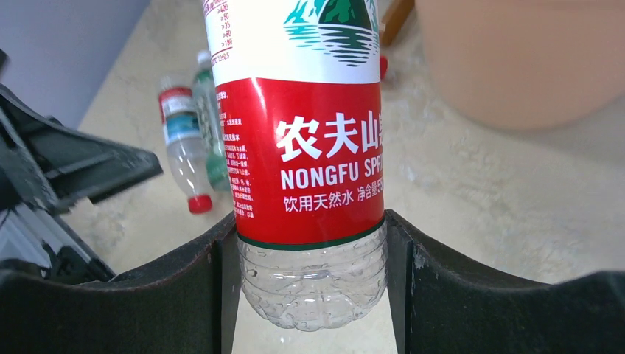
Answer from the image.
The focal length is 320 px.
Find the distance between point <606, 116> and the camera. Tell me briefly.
Point <606, 116> sits about 32.7 cm away.

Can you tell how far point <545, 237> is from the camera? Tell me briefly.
It's 32.5 cm away.

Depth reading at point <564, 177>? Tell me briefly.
Its depth is about 32.9 cm.

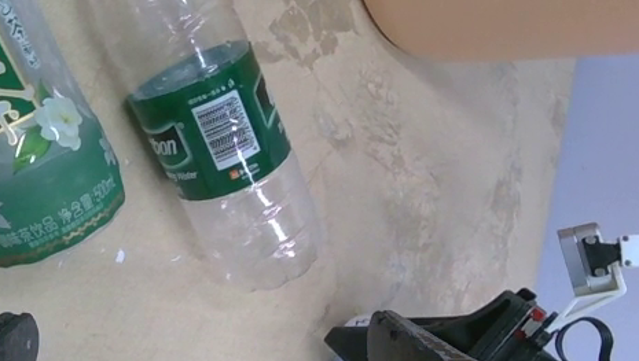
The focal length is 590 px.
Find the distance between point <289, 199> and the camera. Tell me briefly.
Point <289, 199> sits about 29.8 cm away.

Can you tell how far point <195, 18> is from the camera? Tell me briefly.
It's 25.5 cm away.

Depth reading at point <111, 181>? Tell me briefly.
Its depth is about 21.2 cm.

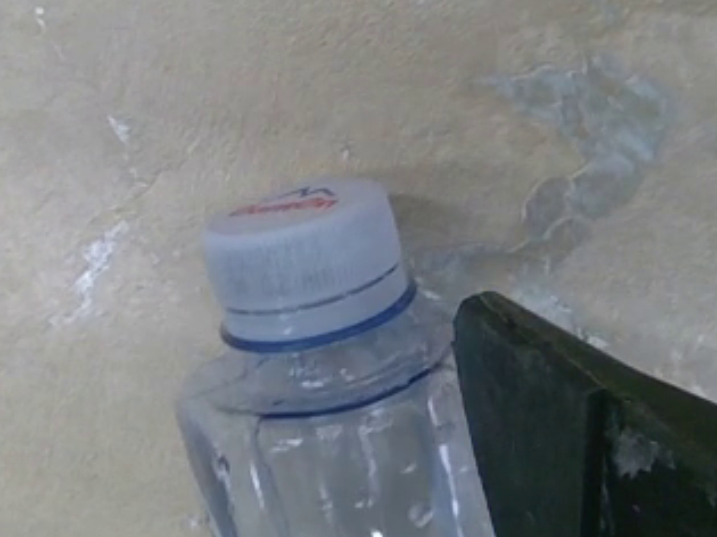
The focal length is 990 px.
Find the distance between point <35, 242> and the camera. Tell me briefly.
Point <35, 242> sits about 20.3 cm away.

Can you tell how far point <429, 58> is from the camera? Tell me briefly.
It's 18.0 cm away.

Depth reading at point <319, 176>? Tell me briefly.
Its depth is about 19.0 cm.

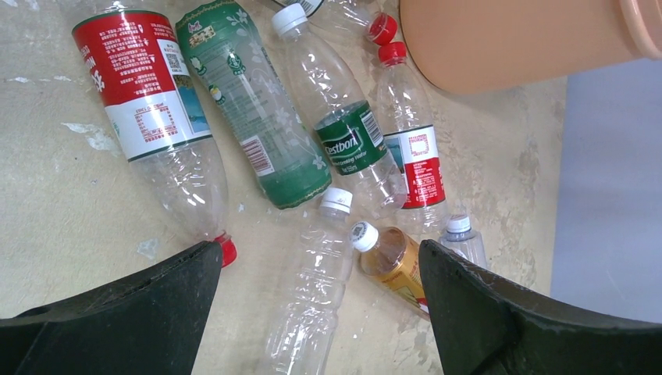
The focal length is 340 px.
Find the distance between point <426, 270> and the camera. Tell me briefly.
Point <426, 270> sits about 13.6 cm away.

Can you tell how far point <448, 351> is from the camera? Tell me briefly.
It's 11.1 cm away.

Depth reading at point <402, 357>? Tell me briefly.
Its depth is about 45.0 cm.

